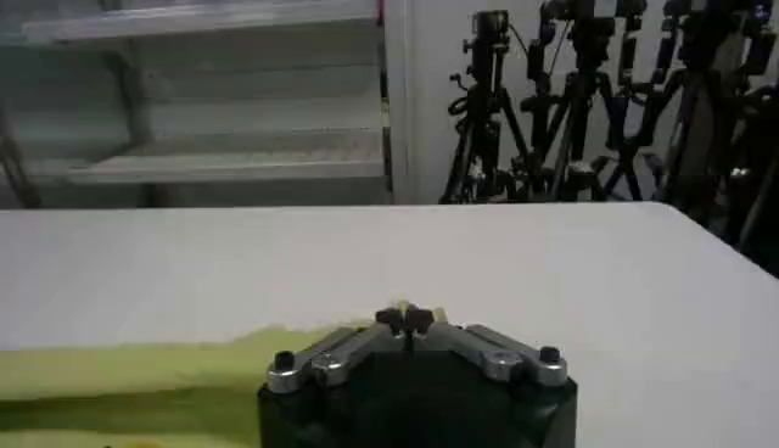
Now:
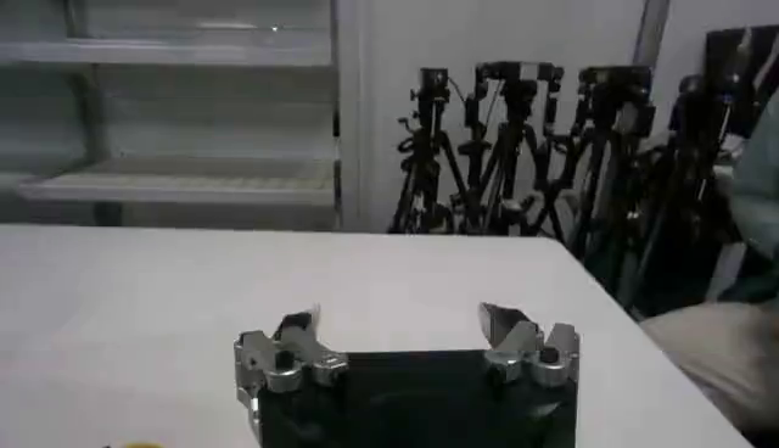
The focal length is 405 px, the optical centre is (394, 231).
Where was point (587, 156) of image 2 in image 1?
[675, 105]
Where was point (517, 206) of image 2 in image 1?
[588, 168]
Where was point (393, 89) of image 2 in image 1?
[443, 42]
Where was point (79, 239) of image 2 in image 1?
[116, 224]
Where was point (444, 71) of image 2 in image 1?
[505, 12]
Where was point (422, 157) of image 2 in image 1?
[480, 116]
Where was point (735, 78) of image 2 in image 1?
out of view
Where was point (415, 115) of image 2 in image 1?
[469, 70]
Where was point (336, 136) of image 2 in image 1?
[384, 102]
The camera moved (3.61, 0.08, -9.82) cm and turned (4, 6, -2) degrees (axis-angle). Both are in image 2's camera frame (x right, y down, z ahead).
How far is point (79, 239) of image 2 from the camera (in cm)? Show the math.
Match in image 1: (116, 224)
Lens distortion: small
With the camera's turn undone = (116, 224) rotated by (-4, -6, 2) degrees = (48, 242)
Disparity in x = 48 - 79 = -31 px
Pixels from centre = 48 - 394 = -346 px
Depth = (focal length · move right - pixels from centre · move ahead) / disparity = (405 · 3.61 - (-346) · (-9.82)) / (-31) = (1462.05 - 3397.72) / (-31) = -1935.67 / (-31) = 62.4 cm
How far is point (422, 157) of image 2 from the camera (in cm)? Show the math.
Match in image 1: (480, 116)
Lens distortion: small
With the camera's turn undone = (480, 116) rotated by (-4, -6, 2) degrees = (439, 150)
Disparity in x = 439 - 422 = 17 px
Pixels from centre = 439 - 394 = 45 px
Depth = (focal length · move right - pixels from centre · move ahead) / disparity = (405 · 3.61 - 45 · (-9.82)) / 17 = (1462.05 - (-441.9)) / 17 = 1903.95 / 17 = 112.0 cm
